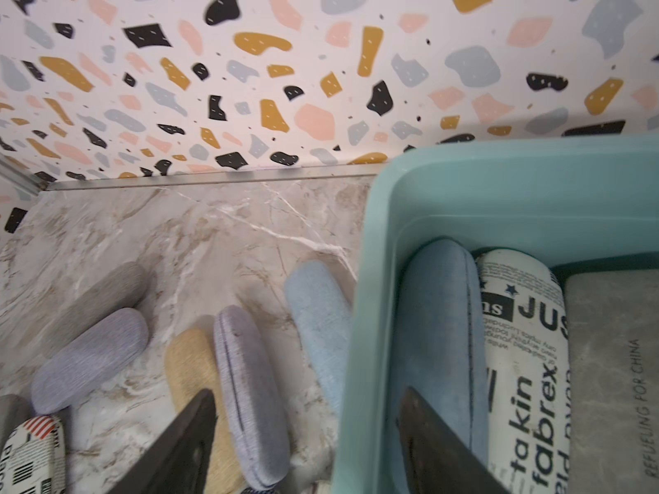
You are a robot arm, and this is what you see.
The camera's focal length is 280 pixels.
Measure the blue case at <440, 325> to point <232, 436>, straight line. Answer in centimetres.
~19.1 centimeters
From where this photo was taken, how far away is point <232, 436>? Answer in centimetres.
Estimated at 22.9 centimeters.
Is the newspaper-print case at <524, 342> less than 10 centimeters from the camera?
No.
Estimate depth: point <175, 269>. Answer in centimetres.
It's about 39.4 centimeters away.
How far is the blue case at <440, 325> from me, looking through this camera? Answer in centimetres.
Its depth is about 17.7 centimeters.
How far back from the lens is point <581, 194>? Answer in centimetres.
Close to 17.4 centimeters.
